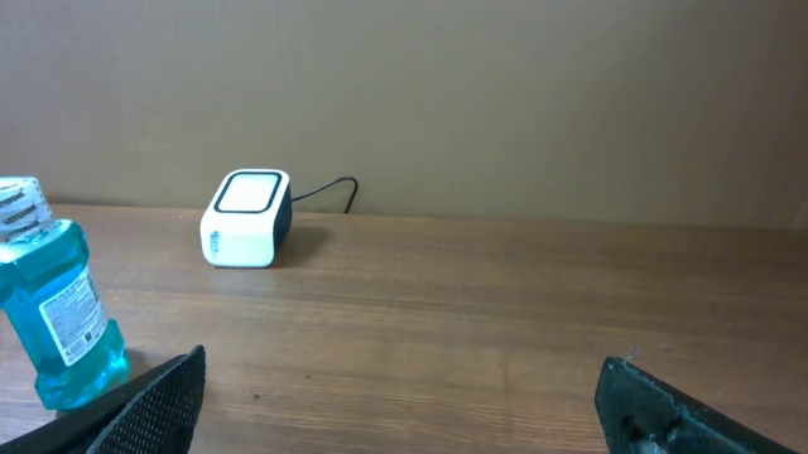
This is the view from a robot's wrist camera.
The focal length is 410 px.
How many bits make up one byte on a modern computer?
Eight bits
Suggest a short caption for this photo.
A gripper faces a sparse wooden tabletop.
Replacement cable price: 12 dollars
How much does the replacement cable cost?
The replacement cable costs 12 dollars.
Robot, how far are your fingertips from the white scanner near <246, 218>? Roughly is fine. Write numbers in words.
Seventeen inches
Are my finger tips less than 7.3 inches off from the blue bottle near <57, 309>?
No
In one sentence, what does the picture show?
It shows a mostly bare wooden surface with a teal bottle and a small white device on it, seen from between two dark gripper fingers.
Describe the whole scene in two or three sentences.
A brown wooden surface stretches out in front of a plain beige-gray backdrop. A bottle of blue-green liquid stands at the left, and a white boxy device with a dark cable sits farther back. Two dark gripper fingers reach in from the bottom corners.
